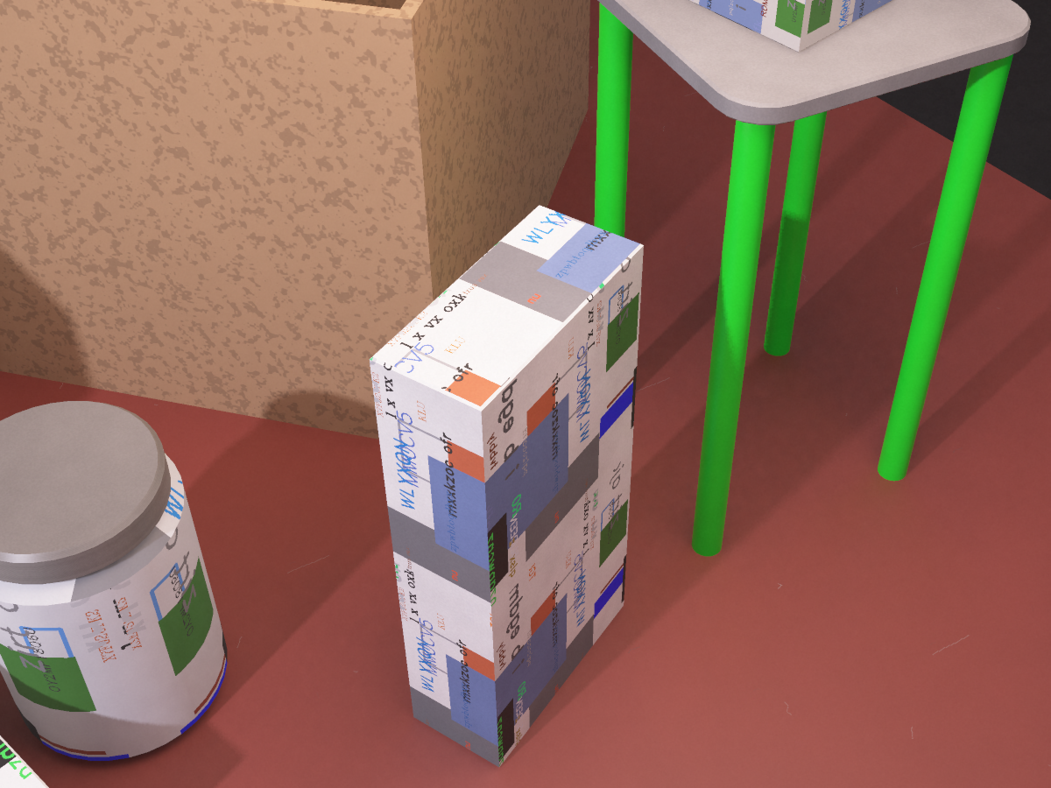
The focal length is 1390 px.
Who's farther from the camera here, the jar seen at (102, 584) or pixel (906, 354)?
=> pixel (906, 354)
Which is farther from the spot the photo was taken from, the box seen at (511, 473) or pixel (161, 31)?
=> pixel (161, 31)
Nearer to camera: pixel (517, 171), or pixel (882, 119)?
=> pixel (517, 171)
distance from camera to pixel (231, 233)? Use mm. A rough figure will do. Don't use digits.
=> five hundred eighty-six millimetres
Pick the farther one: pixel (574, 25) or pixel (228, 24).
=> pixel (574, 25)
